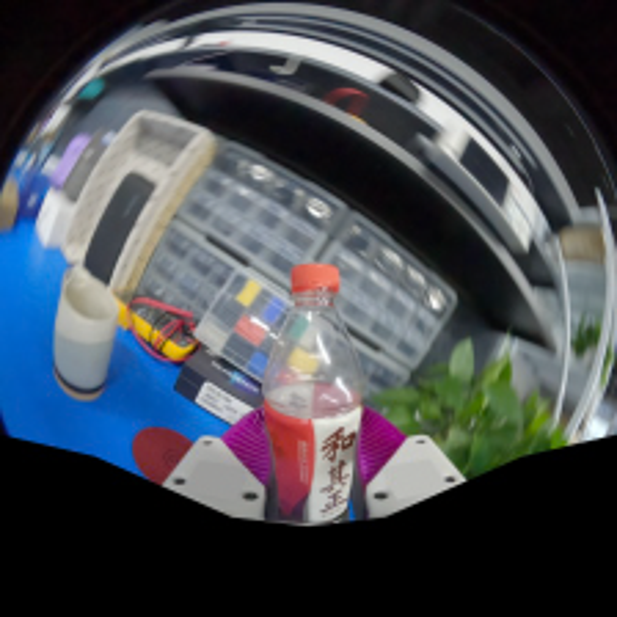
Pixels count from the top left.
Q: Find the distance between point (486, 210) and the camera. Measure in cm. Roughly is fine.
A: The camera is separated from point (486, 210) by 26 cm.
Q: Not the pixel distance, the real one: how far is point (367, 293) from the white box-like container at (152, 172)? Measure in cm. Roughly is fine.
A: The distance from point (367, 293) to the white box-like container at (152, 172) is 51 cm.
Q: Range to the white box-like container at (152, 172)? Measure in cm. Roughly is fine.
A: The white box-like container at (152, 172) lies at roughly 36 cm from the camera.
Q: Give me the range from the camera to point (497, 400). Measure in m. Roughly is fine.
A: The camera sees point (497, 400) at a depth of 0.22 m.
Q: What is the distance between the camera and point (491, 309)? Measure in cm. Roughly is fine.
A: Point (491, 309) sits 52 cm from the camera.
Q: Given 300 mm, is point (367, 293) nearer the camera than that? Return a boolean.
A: False
